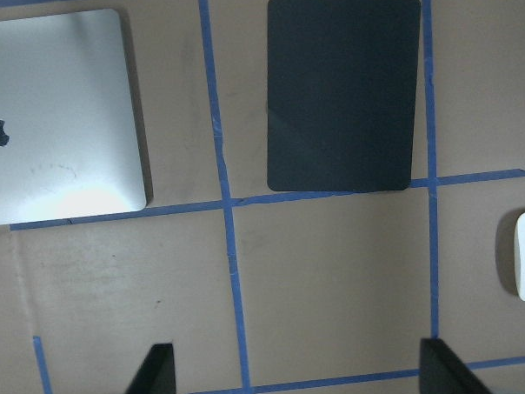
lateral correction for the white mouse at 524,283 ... right
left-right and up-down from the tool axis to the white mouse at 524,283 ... right by 0.298 m, then down by 0.065 m
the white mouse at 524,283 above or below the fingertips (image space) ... above
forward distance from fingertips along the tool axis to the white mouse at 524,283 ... 0.313 m
